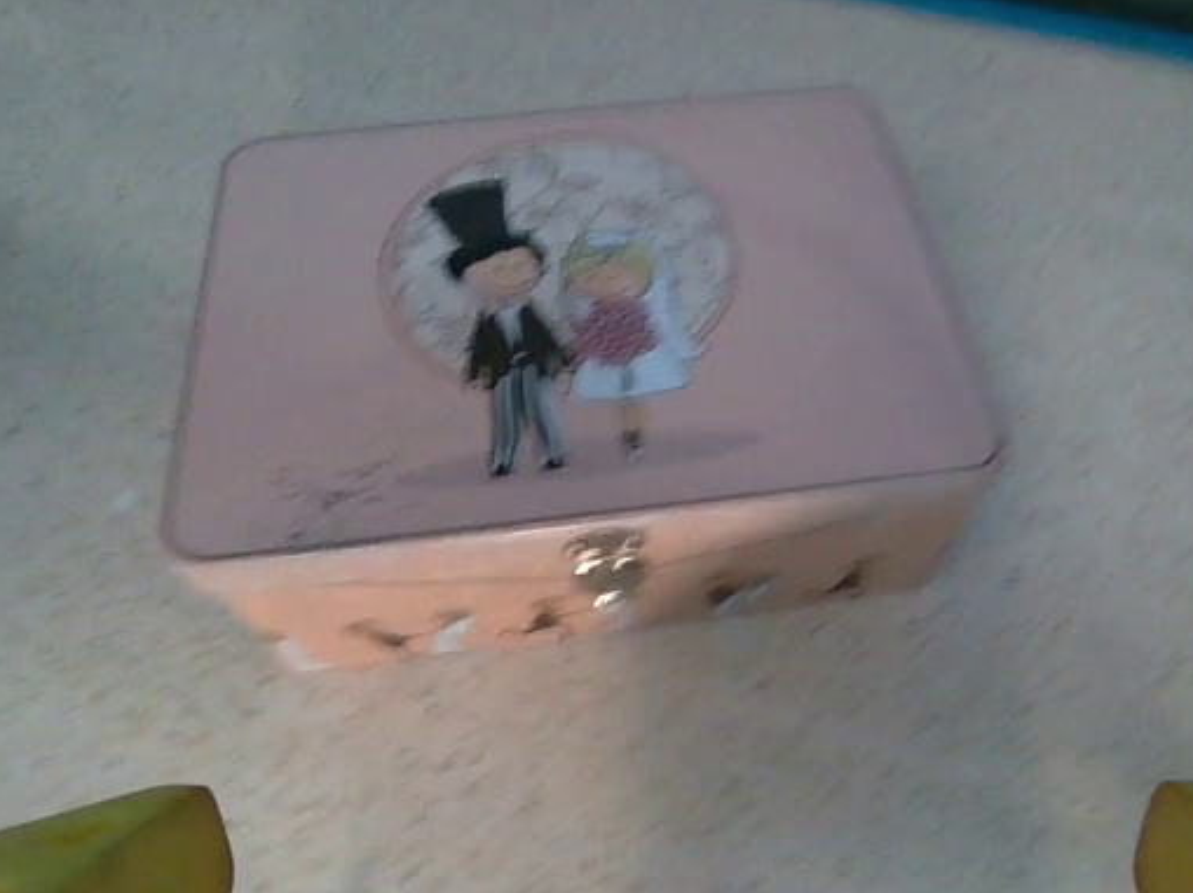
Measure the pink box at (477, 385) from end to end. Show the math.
Actual size ≈ 23.9 cm
Opposite edges: (181, 414), (963, 340)
Apparent size = √((963 - 181)² + (414 - 340)²) = 785 px
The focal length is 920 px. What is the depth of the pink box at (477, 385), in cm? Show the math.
Depth = focal length · actual size / apparent size = 920 · 23.9 / 785 = 28.0 cm
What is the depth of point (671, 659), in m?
0.322
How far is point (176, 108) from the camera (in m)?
0.474
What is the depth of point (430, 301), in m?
0.293
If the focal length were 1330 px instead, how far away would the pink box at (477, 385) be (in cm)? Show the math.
Depth = focal length · actual size / apparent size = 1330 · 23.9 / 785 = 40.5 cm
